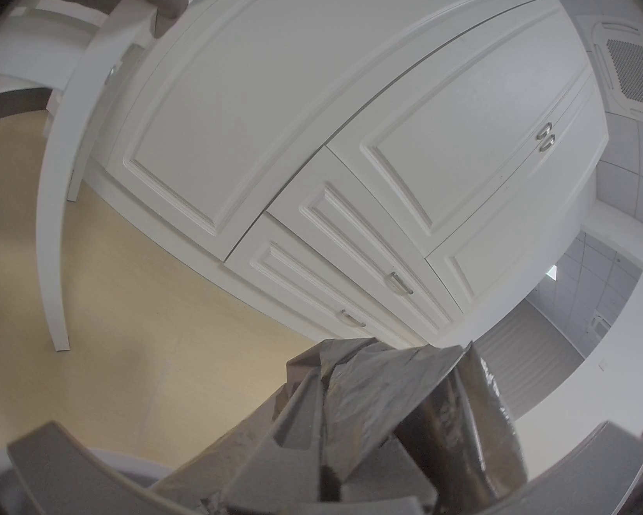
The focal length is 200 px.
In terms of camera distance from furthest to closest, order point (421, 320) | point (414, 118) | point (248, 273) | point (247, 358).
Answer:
1. point (421, 320)
2. point (248, 273)
3. point (247, 358)
4. point (414, 118)

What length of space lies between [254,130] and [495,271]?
86.3cm

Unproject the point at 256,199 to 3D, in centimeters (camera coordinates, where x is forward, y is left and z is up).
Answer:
(41.7, 13.9, 12.4)

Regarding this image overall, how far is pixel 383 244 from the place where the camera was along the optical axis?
0.485 metres

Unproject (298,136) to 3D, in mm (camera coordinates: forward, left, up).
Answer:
(364, 45, 239)

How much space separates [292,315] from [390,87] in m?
0.626

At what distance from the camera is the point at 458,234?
50.5 centimetres

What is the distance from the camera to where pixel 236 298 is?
0.544 meters

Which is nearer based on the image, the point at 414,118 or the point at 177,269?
the point at 414,118

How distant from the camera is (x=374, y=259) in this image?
19.76 inches

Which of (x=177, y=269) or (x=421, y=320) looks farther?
(x=421, y=320)

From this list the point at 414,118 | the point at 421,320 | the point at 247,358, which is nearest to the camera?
the point at 414,118

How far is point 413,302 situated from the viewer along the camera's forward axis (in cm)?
58.9

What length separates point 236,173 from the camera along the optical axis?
386 millimetres

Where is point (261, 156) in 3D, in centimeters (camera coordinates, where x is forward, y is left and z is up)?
(37.7, 12.0, 20.3)

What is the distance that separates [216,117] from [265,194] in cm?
18.9

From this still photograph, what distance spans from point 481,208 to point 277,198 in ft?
1.807

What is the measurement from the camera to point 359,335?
653mm

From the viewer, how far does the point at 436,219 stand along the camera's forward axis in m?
0.477

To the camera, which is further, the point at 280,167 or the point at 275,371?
the point at 275,371

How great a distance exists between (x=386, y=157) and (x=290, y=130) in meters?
0.205

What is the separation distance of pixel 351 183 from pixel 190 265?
0.451m

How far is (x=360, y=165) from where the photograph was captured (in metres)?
0.401
